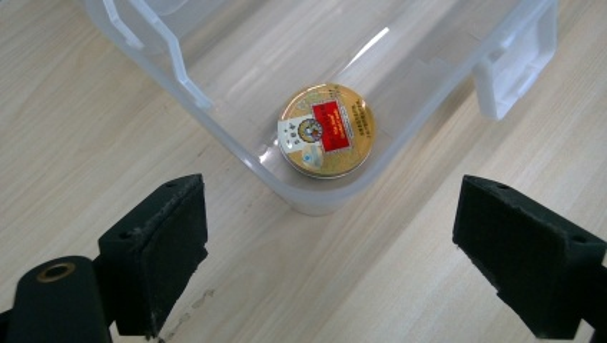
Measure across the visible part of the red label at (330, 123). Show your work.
Physical size: about 3.5 cm
Edges: (324, 103), (337, 148)
Apparent size = sqrt((337 - 324)^2 + (148 - 103)^2) = 47 px
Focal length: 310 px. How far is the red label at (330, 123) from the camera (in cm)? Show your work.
Distance = focal length * physical size / apparent size = 310 * 3.5 / 47 = 23.1 cm
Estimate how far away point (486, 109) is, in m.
0.188
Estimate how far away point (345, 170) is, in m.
0.213
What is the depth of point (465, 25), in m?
0.269
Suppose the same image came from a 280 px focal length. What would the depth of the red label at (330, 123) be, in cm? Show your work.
Distance = focal length * physical size / apparent size = 280 * 3.5 / 47 = 20.9 cm
